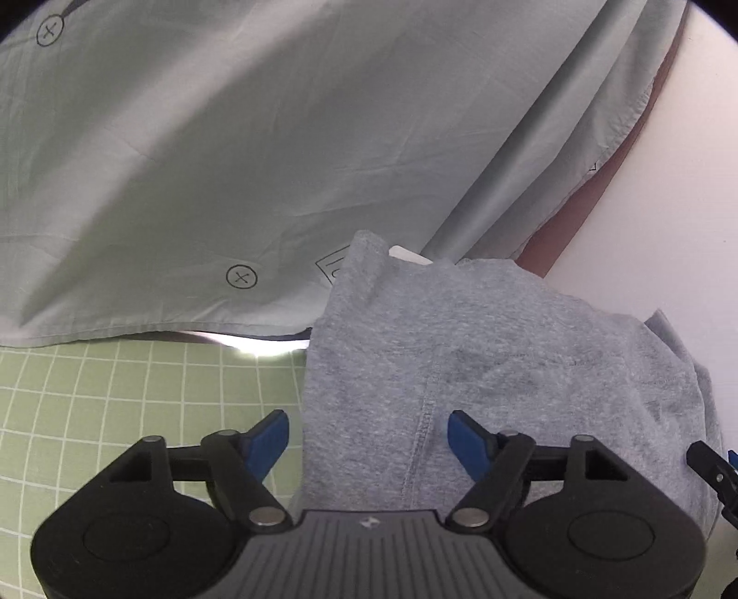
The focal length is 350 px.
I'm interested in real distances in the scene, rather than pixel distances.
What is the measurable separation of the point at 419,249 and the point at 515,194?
10.4 cm

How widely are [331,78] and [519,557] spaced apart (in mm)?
252

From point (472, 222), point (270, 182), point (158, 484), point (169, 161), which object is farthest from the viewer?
point (472, 222)

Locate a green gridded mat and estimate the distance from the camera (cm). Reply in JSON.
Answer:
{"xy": [115, 392], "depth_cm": 25.5}

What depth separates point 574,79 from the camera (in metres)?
0.193

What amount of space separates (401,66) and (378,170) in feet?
0.276

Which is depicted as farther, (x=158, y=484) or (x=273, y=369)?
(x=273, y=369)

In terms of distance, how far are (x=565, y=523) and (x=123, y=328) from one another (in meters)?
0.356

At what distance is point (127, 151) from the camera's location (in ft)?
0.557

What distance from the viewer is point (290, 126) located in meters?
0.200

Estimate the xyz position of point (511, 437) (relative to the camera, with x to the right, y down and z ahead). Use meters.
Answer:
(0.044, 0.031, 0.097)

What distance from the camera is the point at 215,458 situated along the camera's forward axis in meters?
0.083

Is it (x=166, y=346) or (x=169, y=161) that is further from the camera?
(x=166, y=346)

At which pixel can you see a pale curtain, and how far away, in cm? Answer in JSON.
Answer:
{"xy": [276, 161], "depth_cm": 21.7}

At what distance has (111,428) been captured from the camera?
0.756 ft

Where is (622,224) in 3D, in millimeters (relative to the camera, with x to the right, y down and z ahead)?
(280, -124, 287)

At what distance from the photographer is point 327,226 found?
0.269 metres

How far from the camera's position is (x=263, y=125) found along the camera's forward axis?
193mm

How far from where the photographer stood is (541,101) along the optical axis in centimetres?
21.3
